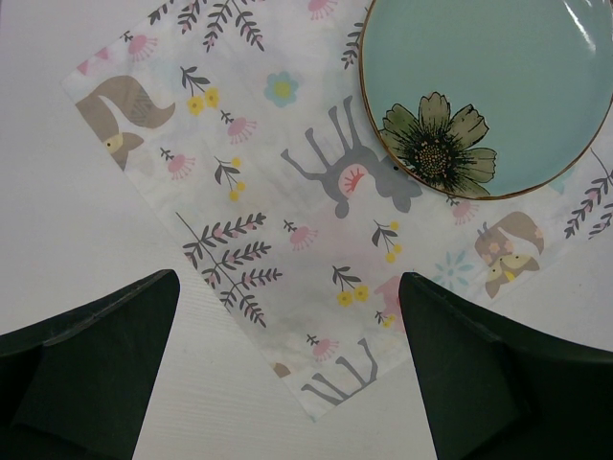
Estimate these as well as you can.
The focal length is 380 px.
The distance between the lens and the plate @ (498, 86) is 11.5 in.
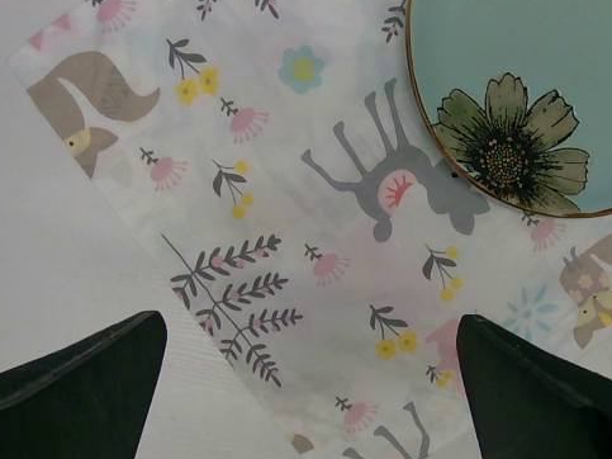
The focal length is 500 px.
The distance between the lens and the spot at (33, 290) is 12.4 in.
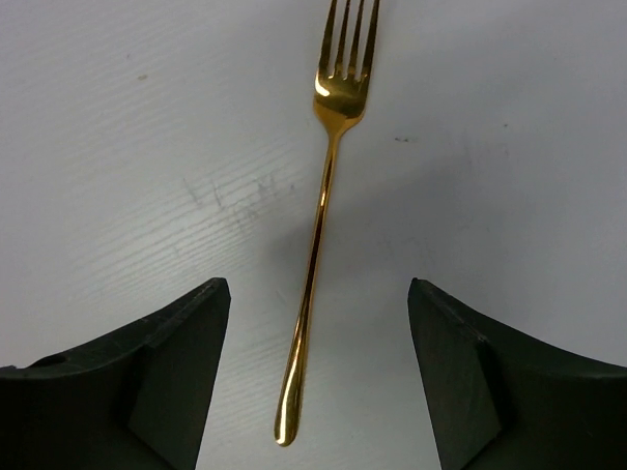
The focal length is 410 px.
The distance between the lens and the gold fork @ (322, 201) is 7.4 in.
